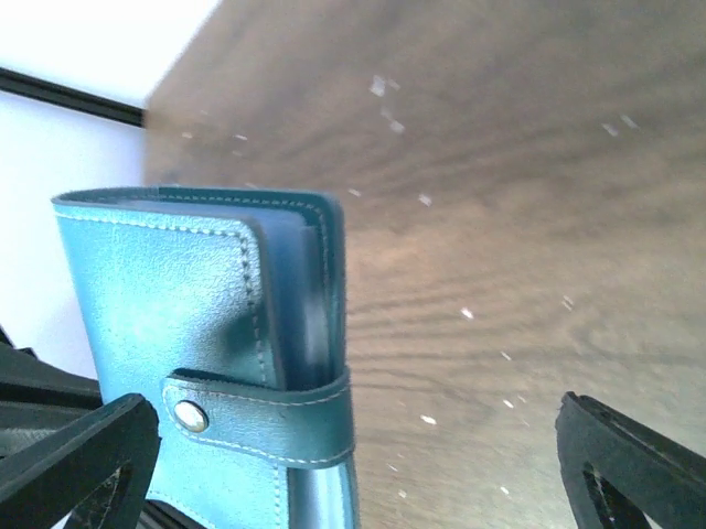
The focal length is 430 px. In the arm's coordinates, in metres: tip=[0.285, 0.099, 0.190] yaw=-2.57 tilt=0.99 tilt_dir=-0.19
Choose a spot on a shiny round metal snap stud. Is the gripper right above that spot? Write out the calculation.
Shiny round metal snap stud: pixel (192, 418)
Where the gripper would land: (617, 377)
Offset right in the picture ≈ -0.038 m
Offset up in the picture ≈ -0.002 m
Picture right, in the arm's axes = (cos(yaw), sin(yaw)) = (cos(-2.57), sin(-2.57)) = (-0.841, -0.541)
Picture up, in the arm's axes = (-sin(yaw), cos(yaw)) = (0.541, -0.841)
Move = offset right × picture right + offset up × picture up = -0.038 × (-0.841, -0.541) + (-0.002) × (0.541, -0.841) = (0.031, 0.022) m
Goal = tip + move = (0.285, 0.099) + (0.031, 0.022) = (0.316, 0.121) m
Length of the move = √(0.031² + 0.022²) = 0.038 m
Lined up (within 0.02 m)? 0.038 ≥ 0.02, so no
